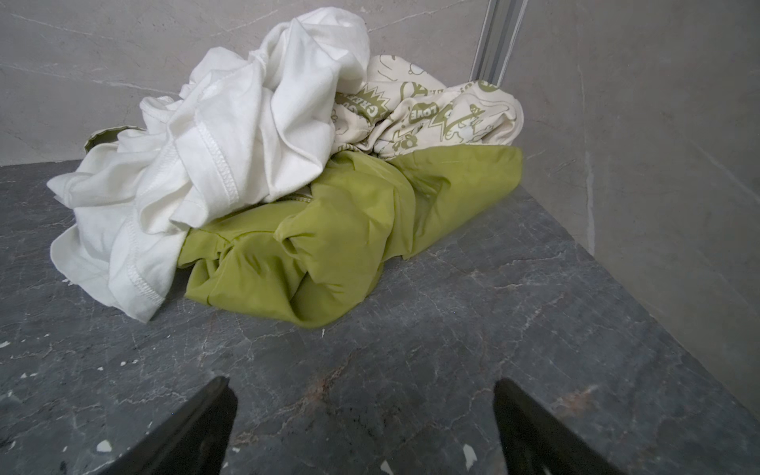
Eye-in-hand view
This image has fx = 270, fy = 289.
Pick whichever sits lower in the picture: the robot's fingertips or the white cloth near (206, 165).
The robot's fingertips

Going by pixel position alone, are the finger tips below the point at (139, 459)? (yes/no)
No

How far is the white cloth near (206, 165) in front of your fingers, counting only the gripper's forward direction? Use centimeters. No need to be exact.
8

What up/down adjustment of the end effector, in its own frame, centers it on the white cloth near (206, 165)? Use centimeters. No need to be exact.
6 up

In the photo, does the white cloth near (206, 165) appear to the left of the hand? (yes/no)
Yes

